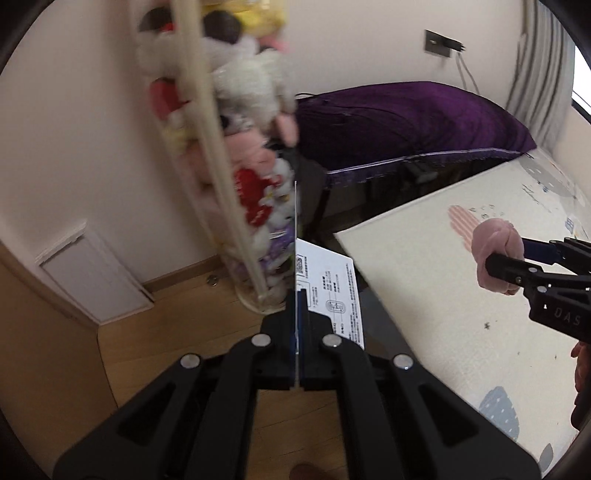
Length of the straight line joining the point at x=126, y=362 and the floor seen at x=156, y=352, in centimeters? 17.8 centimeters
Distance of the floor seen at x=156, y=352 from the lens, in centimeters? 69.6 centimeters
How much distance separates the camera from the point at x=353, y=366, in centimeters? 6.4 centimeters
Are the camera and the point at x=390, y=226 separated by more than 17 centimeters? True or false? true
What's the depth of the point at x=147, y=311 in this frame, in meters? 0.806 meters
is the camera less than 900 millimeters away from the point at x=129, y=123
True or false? true
